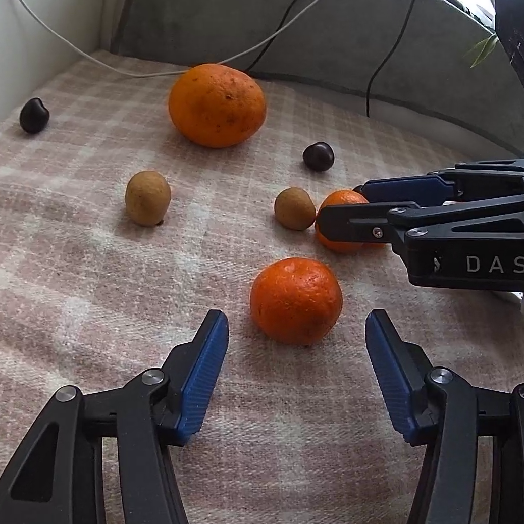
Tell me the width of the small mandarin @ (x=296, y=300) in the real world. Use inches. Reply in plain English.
To fit around the small mandarin @ (x=296, y=300), the fingers should spread 1.6 inches.
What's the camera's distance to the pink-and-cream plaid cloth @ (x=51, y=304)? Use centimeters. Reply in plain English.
Relative to the camera, the pink-and-cream plaid cloth @ (x=51, y=304) sits at a depth of 10.4 centimeters.
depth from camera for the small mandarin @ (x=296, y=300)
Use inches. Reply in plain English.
The depth of the small mandarin @ (x=296, y=300) is 4.8 inches.
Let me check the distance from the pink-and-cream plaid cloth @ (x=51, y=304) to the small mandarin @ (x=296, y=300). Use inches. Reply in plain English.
The vector from the pink-and-cream plaid cloth @ (x=51, y=304) to the small mandarin @ (x=296, y=300) has a length of 4.4 inches.
